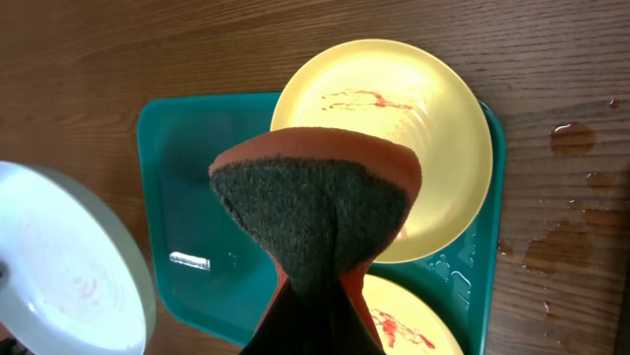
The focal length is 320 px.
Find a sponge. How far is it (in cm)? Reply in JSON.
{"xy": [316, 186], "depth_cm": 7.8}
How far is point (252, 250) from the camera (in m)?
0.377
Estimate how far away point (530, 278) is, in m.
0.251
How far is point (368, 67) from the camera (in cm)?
25.1
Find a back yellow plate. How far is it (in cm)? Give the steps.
Pixel: (375, 88)
Edge pixels: (324, 51), (465, 227)
Size in pixels = √((465 - 324)² + (227 - 51)²) = 226 px
Actual size ≈ 17.5 cm
Distance = focal length × actual size / size in pixels = 320 × 17.5 / 226 = 24.8 cm
